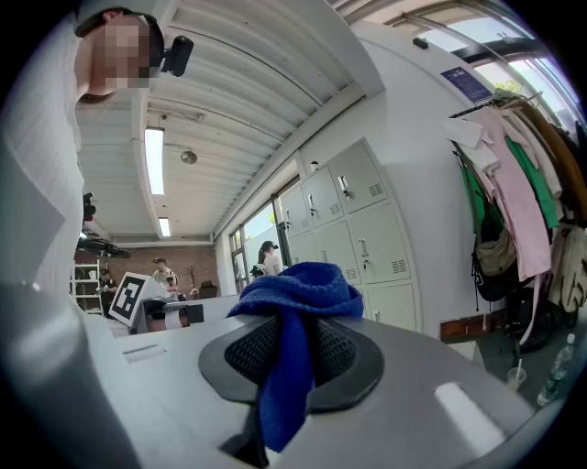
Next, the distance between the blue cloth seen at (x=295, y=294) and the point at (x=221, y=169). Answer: It's about 2.60 meters.
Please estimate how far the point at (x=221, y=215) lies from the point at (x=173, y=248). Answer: Close to 2.28 meters.
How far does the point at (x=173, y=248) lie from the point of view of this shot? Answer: 3.86 meters.
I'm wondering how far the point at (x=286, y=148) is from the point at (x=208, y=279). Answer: I'd say 4.75 meters.
